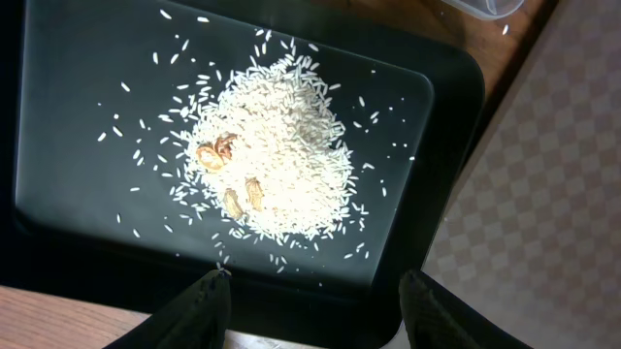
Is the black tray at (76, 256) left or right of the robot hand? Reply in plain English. Relative to the gripper, the black tray at (76, 256) is on the left.
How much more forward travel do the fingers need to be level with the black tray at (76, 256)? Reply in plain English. To be level with the black tray at (76, 256), the gripper must still advance 0.09 m.
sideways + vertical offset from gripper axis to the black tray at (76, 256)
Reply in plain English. To center the black tray at (76, 256) on the tool axis, the gripper moves 0.16 m to the left and 0.07 m down.
